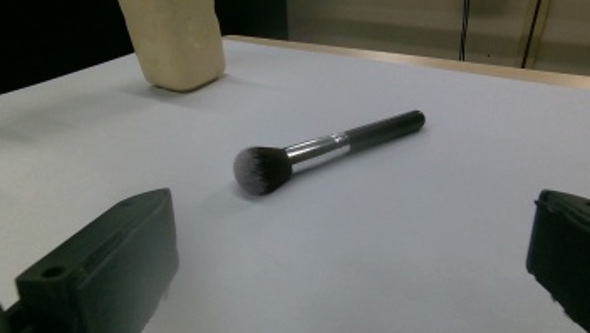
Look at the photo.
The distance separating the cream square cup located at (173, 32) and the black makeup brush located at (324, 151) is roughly 24 centimeters.
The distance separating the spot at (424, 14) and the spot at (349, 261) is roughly 146 centimeters.
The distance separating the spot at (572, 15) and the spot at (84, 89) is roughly 144 centimeters.
